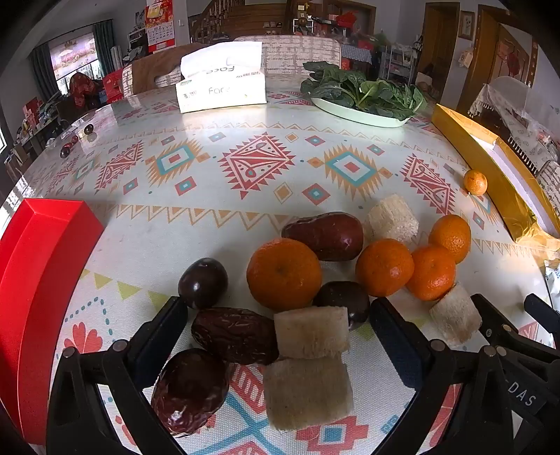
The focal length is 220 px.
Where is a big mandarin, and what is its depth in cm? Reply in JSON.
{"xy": [284, 277], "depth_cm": 9.3}
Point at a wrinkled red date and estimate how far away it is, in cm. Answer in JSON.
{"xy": [238, 335], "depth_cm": 8.3}
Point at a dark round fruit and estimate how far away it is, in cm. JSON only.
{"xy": [203, 283], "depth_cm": 9.8}
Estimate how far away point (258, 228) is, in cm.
14.7
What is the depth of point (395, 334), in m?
0.076
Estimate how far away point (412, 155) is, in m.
0.216
